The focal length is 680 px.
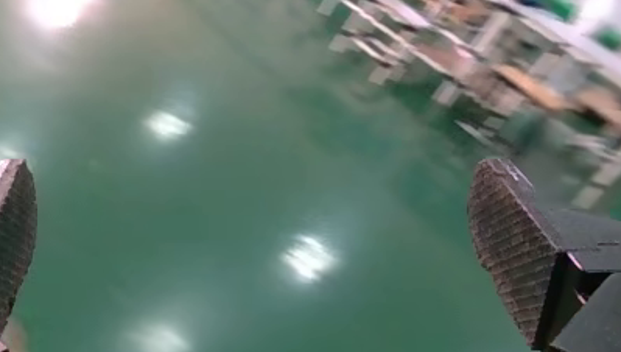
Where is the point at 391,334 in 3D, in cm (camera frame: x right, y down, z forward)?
(25.0, 51.0, 229.8)

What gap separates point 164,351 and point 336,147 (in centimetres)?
156.0

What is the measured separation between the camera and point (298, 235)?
2.422m

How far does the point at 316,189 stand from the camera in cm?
273.5

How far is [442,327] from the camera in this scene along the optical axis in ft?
8.147

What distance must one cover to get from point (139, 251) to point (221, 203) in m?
0.450

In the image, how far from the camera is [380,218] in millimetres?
2815

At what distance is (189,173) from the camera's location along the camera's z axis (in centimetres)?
233.7

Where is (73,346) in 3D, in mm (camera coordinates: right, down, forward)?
(-564, 407, 1570)

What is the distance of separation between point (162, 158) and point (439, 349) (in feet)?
3.713

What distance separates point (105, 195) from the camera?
6.619 ft

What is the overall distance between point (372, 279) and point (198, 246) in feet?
2.269

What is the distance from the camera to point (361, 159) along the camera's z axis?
3133 millimetres

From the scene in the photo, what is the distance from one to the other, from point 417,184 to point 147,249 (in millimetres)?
1624

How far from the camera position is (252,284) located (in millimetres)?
2101

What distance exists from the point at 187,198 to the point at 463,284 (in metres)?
1.184

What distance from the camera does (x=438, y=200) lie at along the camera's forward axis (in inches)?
127.38

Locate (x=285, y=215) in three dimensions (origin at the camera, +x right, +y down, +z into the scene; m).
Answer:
(-0.099, 0.141, 2.480)
